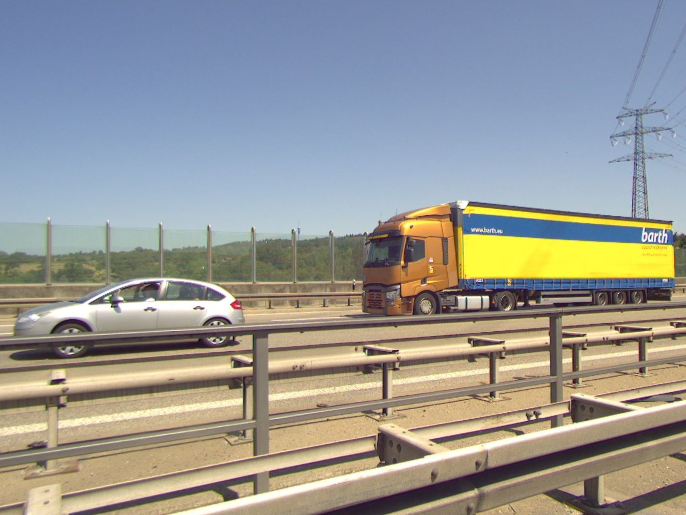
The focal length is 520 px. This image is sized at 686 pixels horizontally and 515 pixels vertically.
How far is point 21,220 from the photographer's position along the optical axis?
20.3 m

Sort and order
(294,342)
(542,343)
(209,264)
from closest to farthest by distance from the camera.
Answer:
1. (542,343)
2. (294,342)
3. (209,264)

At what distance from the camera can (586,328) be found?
22.0ft

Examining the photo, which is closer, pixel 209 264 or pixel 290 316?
pixel 290 316

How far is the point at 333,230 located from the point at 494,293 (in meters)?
9.50

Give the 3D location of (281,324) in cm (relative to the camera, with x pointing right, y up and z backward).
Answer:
(-134, -141, -1152)

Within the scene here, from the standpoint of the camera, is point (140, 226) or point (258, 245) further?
point (258, 245)

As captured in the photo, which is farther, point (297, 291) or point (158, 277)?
point (158, 277)

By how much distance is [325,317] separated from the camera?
1218 cm

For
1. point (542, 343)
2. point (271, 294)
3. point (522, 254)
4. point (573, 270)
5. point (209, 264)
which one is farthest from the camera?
point (209, 264)

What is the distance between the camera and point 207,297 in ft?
35.7

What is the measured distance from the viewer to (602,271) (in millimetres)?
22552

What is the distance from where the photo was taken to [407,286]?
63.9 feet

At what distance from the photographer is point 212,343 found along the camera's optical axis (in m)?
10.9

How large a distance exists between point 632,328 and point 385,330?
23.4 ft

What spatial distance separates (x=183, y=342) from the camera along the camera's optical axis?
36.8 ft

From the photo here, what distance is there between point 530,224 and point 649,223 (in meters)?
8.25

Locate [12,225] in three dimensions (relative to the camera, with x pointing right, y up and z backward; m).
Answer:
(-12.23, 1.13, -20.16)

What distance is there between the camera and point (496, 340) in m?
5.57

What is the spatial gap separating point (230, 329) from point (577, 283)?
16.2 meters

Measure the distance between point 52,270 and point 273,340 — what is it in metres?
13.5

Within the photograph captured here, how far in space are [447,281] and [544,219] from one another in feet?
18.5

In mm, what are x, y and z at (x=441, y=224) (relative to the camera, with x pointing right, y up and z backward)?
(3613, 1162, -18607)
